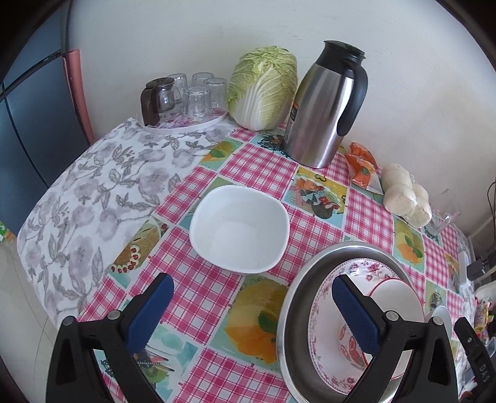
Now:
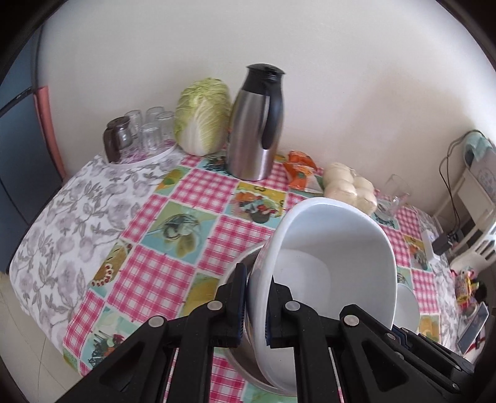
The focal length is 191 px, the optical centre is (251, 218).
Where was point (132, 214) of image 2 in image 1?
[170, 188]
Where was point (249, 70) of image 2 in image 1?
[327, 45]
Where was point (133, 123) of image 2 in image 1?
[177, 86]
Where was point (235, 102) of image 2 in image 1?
[306, 77]
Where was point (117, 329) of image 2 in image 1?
hidden
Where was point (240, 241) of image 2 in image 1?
[301, 237]
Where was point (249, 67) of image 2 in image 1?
[327, 42]
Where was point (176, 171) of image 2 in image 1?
[226, 143]
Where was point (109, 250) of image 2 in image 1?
[137, 229]
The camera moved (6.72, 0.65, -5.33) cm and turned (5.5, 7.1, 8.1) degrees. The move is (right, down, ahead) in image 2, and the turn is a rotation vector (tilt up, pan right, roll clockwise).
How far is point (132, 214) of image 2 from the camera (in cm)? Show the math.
In image 1: (170, 188)
Lens distortion: too large to triangulate
Depth by eye ≈ 34.2 cm
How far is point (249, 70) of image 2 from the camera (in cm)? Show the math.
In image 1: (327, 45)
Lens distortion: too large to triangulate
Depth by eye ≈ 30.1 cm
